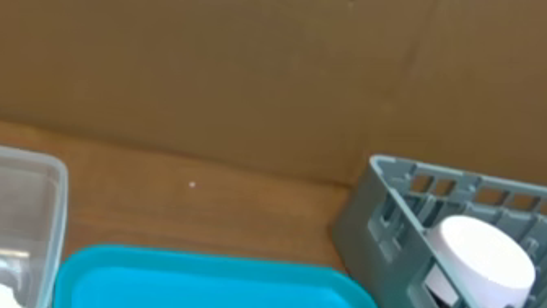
Please report the distance between the lens and pixel column 59, row 4. (in metres) A rough figure will do. Leave out the unit.
0.54

1 meter — is pixel column 305, row 297 closer than that to the camera?
yes

How far away from the viewer does pixel column 326, row 137 sit in metres? A rough figure will do. Leave out the unit.
0.70

Tell me the distance from the viewpoint to pixel column 70, row 10. (in metres) A rough figure will do. Leave out the unit.
0.55

